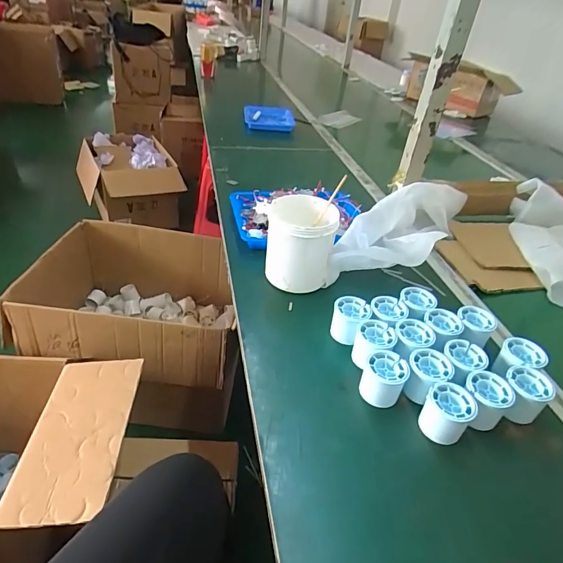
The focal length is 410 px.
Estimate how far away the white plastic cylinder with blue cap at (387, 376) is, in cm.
52.6
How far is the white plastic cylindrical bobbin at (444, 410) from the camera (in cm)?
49.0
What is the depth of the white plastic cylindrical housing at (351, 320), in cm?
61.1
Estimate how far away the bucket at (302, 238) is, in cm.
68.3
